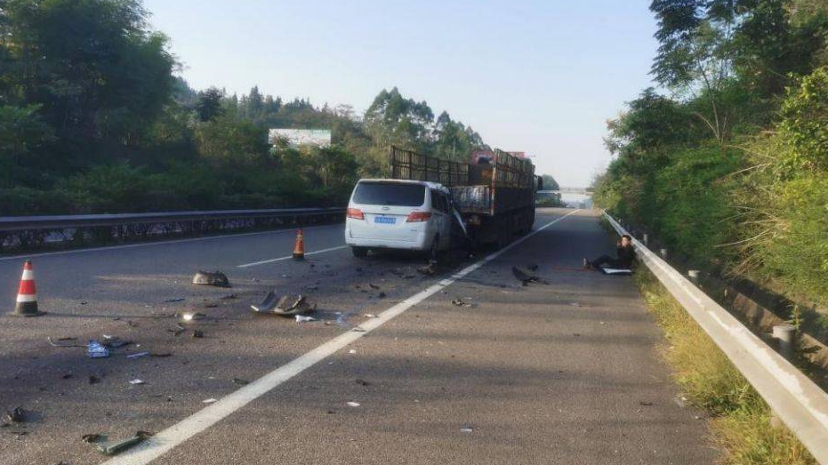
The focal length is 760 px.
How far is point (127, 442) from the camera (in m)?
4.547
